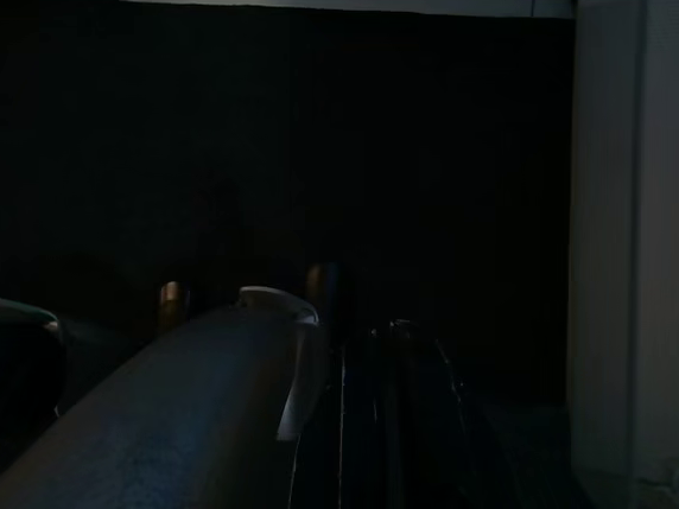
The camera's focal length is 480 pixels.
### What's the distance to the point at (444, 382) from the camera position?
0.078 m

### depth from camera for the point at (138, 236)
0.683 m

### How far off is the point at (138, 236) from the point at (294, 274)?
0.233 m

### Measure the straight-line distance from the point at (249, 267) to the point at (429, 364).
0.598 m

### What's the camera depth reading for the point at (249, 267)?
0.663 m

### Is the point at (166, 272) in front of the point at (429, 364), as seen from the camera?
No

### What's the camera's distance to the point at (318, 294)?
0.635 m

